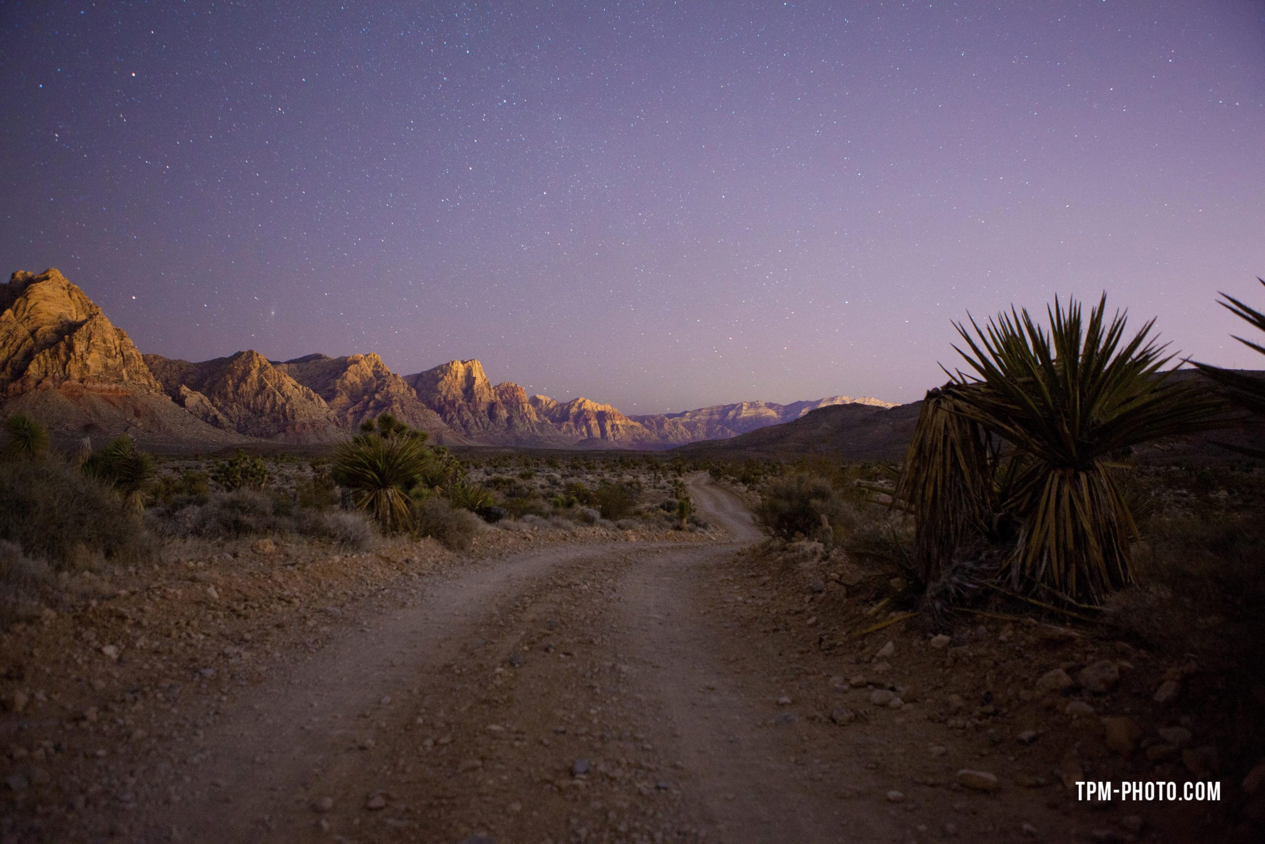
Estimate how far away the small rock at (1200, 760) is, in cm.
286.9
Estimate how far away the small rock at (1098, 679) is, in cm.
376.6
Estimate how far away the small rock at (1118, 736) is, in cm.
326.2
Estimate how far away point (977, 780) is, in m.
3.311
